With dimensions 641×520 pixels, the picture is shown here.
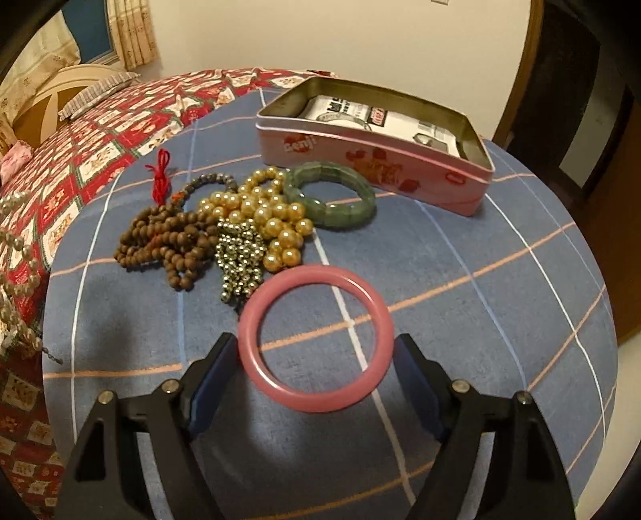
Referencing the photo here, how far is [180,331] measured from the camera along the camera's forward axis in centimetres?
12.2

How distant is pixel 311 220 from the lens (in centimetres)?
15.8

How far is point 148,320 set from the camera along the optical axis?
0.123 metres

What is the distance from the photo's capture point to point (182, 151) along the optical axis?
0.217 meters

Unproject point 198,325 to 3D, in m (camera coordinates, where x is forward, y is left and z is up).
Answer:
(0.124, 0.064, -0.029)

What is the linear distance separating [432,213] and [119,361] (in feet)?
0.802

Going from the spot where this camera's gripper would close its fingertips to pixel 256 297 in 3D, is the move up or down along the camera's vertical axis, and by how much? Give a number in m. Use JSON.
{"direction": "up", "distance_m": 0.023}

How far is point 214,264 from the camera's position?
0.480 ft

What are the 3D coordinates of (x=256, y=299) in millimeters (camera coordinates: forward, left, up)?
(128, 30, -14)

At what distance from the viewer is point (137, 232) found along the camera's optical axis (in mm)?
139

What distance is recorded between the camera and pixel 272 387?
10.4 cm

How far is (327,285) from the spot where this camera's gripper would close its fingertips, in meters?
0.032

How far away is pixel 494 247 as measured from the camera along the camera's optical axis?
0.157 m

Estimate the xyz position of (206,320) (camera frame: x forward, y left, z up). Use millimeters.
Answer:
(126, 60, -26)

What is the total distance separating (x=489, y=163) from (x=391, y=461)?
21.6 centimetres

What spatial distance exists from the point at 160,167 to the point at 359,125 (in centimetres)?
21.9

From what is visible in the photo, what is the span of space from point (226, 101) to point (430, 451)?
1.567 feet

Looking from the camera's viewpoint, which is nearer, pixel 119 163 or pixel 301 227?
pixel 301 227

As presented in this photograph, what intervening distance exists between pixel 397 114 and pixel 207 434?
357 mm

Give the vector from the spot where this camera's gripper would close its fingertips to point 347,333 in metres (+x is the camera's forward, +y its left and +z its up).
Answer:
(-0.006, -0.017, 0.005)

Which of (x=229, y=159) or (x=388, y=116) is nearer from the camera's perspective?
(x=229, y=159)

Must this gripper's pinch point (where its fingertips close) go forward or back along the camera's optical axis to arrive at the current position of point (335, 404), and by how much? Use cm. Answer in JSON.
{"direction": "back", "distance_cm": 2.9}

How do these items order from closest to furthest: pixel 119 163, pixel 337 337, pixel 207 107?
1. pixel 337 337
2. pixel 119 163
3. pixel 207 107

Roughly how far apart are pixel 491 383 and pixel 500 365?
1.4 centimetres

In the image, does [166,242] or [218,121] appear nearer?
[166,242]

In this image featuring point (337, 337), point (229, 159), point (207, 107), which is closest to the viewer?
point (337, 337)

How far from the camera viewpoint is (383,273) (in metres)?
0.144
